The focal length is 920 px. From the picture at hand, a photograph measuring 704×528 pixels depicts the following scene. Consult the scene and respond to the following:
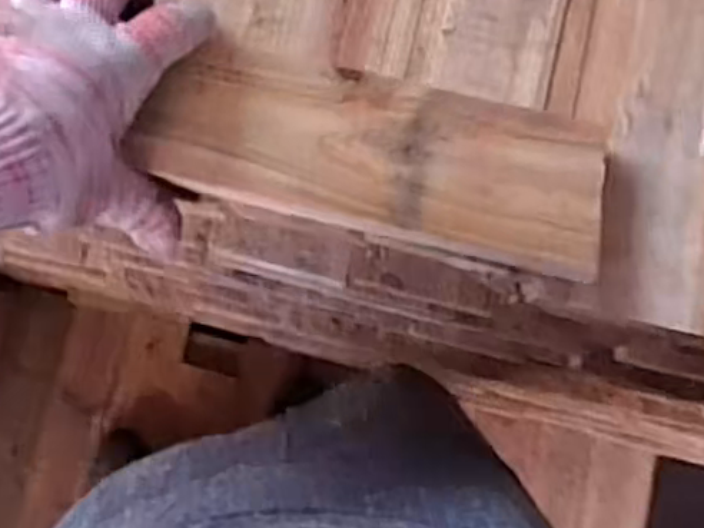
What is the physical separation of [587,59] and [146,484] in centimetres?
38.5

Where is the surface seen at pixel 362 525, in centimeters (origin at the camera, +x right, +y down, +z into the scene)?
(0.2, 12.1, 43.7)

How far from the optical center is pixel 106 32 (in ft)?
1.23

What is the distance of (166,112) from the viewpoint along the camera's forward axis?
1.356 feet

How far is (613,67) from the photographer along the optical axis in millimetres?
469

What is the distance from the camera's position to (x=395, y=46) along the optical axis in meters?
0.45

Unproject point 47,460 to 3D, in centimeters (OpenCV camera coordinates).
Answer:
(-41.9, 26.7, 122.2)

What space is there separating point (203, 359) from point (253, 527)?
84.6 centimetres

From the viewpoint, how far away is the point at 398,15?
1.495 feet

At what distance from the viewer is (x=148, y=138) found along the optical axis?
40.7 cm

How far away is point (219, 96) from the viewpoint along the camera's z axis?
41.7 centimetres

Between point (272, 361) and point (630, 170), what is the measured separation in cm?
86.0

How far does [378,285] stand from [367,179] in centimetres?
13.8

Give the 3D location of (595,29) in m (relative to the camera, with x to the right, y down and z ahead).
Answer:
(0.117, -0.117, 0.470)

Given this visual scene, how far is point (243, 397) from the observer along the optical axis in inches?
49.83

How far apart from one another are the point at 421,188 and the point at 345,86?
59 mm

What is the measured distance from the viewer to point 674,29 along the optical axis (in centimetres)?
47.7
